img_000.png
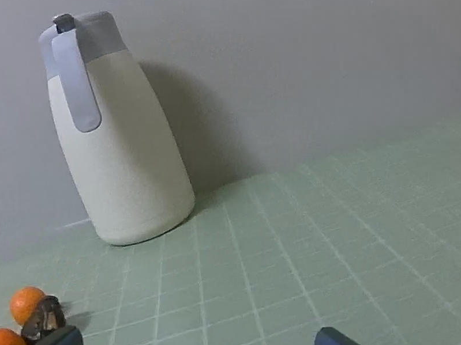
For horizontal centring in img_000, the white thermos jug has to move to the right.
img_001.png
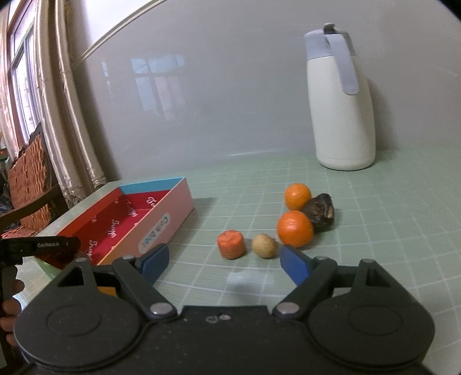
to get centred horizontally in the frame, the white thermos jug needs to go left.
